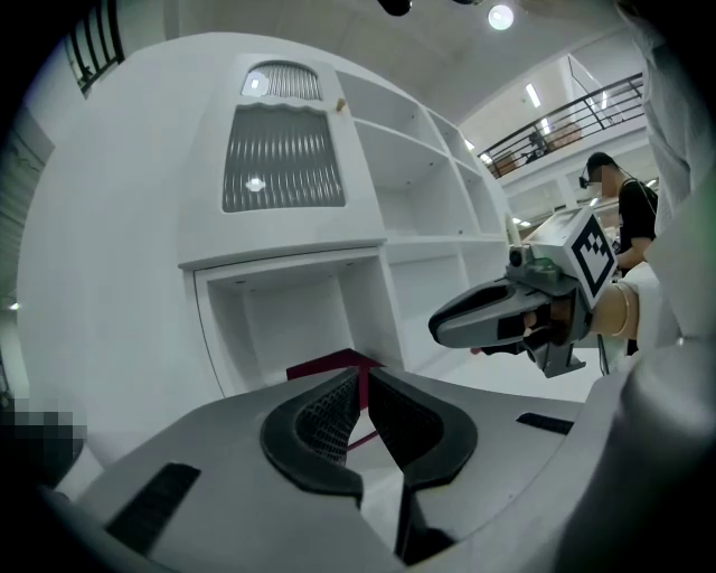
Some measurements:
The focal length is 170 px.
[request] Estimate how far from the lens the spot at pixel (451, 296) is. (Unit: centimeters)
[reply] 74.0 centimetres
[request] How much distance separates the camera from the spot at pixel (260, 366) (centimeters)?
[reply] 35.8 centimetres
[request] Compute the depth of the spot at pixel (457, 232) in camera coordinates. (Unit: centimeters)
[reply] 53.1 centimetres
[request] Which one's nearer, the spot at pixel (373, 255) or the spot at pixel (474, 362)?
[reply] the spot at pixel (373, 255)
